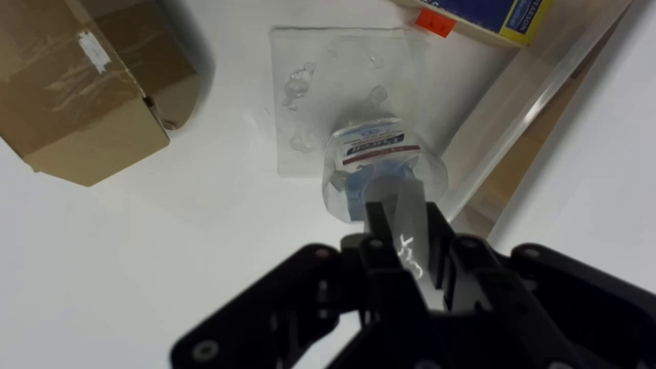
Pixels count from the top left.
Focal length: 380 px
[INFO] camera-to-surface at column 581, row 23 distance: 8.2 in
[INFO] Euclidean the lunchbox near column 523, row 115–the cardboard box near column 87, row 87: 10.6 in
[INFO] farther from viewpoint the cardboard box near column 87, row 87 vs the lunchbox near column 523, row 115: the cardboard box
